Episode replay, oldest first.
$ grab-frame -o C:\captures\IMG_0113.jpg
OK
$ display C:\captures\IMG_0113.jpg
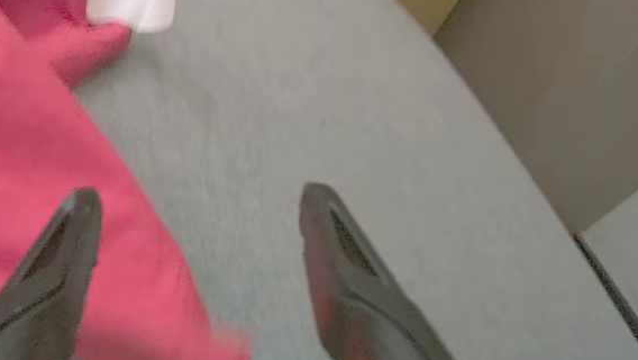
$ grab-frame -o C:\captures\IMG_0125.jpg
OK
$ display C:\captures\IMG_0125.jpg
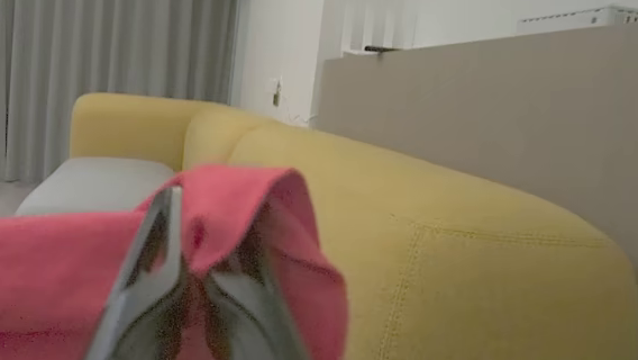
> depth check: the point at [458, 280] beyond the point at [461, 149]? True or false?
false
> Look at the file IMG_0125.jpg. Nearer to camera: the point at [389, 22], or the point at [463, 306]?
The point at [463, 306] is nearer.
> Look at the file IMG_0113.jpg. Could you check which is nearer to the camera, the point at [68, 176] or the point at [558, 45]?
The point at [68, 176] is closer.
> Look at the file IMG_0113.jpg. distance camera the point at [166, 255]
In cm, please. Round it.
17 cm.
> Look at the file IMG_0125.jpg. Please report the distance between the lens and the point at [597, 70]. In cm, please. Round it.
Roughly 78 cm.
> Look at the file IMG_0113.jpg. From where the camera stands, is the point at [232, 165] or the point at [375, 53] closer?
The point at [232, 165], I think.
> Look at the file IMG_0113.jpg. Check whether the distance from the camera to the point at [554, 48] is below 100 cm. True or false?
true
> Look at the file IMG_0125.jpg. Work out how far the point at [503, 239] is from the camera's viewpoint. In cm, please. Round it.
It's 60 cm away.
